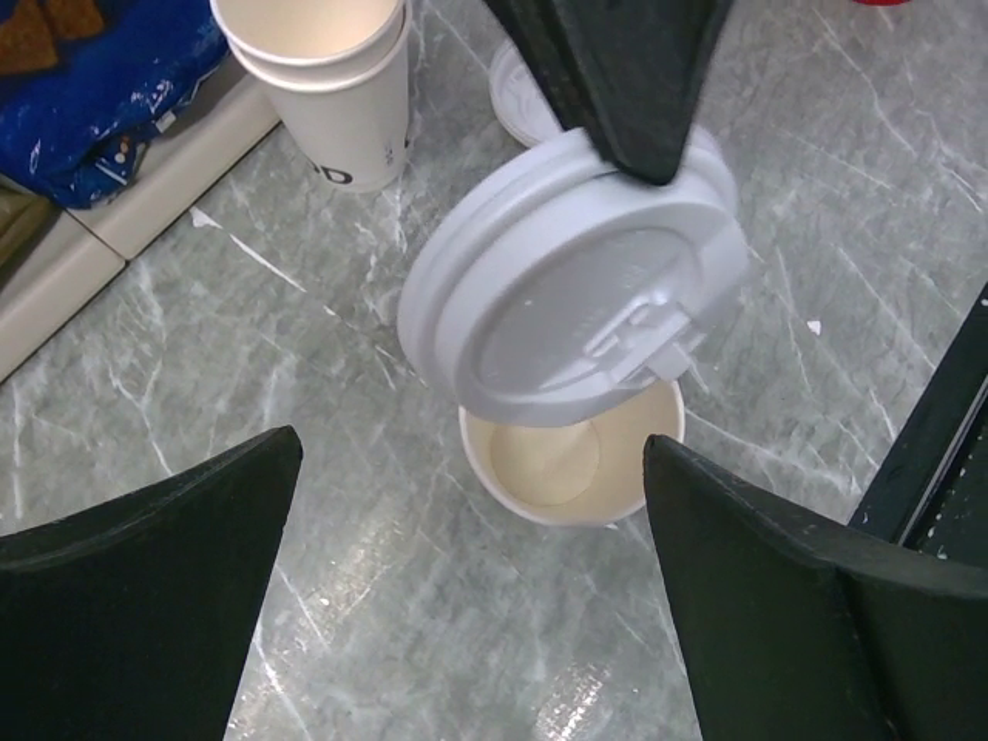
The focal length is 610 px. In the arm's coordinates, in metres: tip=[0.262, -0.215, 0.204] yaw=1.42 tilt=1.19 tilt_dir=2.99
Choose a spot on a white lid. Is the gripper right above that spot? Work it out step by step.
White lid: at (522, 111)
Going straight down, the gripper lands at: (477, 514)
Gap right in the picture ≈ 0.024 m
Gap up in the picture ≈ 0.253 m
Picture right, in the arm's axes = (cos(yaw), sin(yaw)) = (cos(1.42), sin(1.42)) = (0.150, 0.989)
Picture up, in the arm's axes = (-sin(yaw), cos(yaw)) = (-0.989, 0.150)
Move = gap right × picture right + gap up × picture up = 0.024 × (0.150, 0.989) + 0.253 × (-0.989, 0.150) = (-0.247, 0.062) m
Goal = tip + move = (0.262, -0.215) + (-0.247, 0.062) = (0.015, -0.153) m
Length of the move = √((-0.247)² + 0.062²) = 0.255 m
Lined up (within 0.02 m)? 0.255 ≥ 0.02, so no
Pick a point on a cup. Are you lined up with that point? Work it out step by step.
Cup: at (328, 57)
Going straight down, the gripper lands at: (477, 514)
Gap right in the picture ≈ -0.067 m
Gap up in the picture ≈ 0.179 m
Picture right, in the arm's axes = (cos(yaw), sin(yaw)) = (cos(1.42), sin(1.42)) = (0.150, 0.989)
Picture up, in the arm's axes = (-sin(yaw), cos(yaw)) = (-0.989, 0.150)
Move = gap right × picture right + gap up × picture up = -0.067 × (0.150, 0.989) + 0.179 × (-0.989, 0.150) = (-0.187, -0.039) m
Goal = tip + move = (0.262, -0.215) + (-0.187, -0.039) = (0.075, -0.254) m
Length of the move = √((-0.187)² + (-0.039)²) = 0.191 m
Lined up (within 0.02 m)? 0.191 ≥ 0.02, so no
